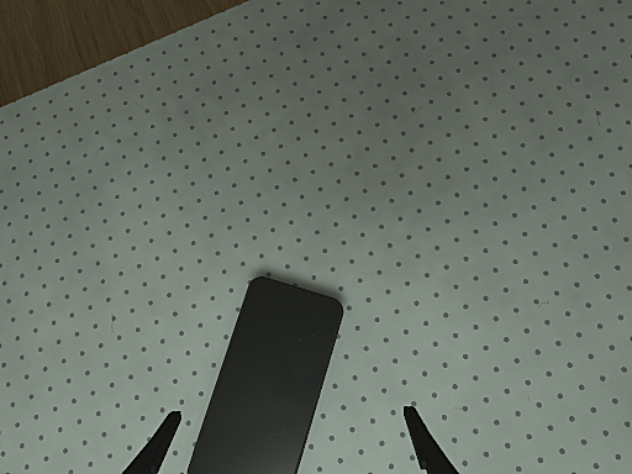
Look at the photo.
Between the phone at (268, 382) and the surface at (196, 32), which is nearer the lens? phone at (268, 382)
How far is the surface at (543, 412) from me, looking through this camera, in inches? 10.5
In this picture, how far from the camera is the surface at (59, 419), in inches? 11.6
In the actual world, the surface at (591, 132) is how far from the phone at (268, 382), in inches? 11.3
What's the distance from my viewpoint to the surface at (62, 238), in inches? 12.6
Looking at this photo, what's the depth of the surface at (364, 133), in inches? 12.4
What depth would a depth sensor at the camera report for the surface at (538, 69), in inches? 12.2
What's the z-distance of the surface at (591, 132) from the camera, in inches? 11.7
